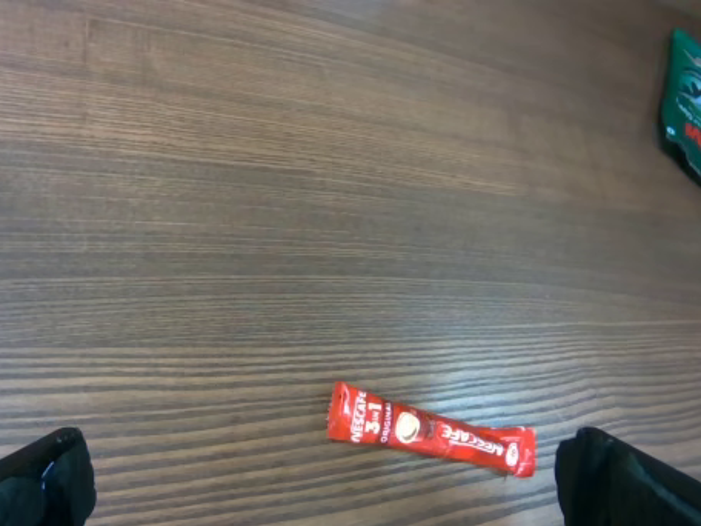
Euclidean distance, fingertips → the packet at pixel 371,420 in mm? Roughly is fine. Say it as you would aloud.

Two hundred five millimetres

